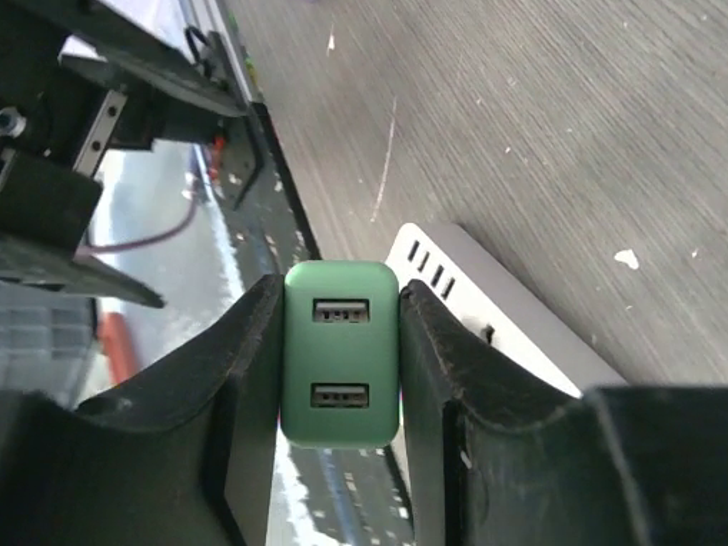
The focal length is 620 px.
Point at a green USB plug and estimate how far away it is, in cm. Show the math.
Location: (341, 292)
Opposite edges: (339, 260), (339, 448)
Apparent span = 448 − 260 = 188 px
Actual span ≈ 3.9 cm
Depth = focal length × actual span ÷ apparent span = 620 × 3.9 ÷ 188 = 12.9 cm
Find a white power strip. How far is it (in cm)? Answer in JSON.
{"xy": [438, 256], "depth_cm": 29.8}
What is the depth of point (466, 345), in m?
0.10
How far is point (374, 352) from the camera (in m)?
0.13
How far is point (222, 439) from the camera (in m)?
0.07
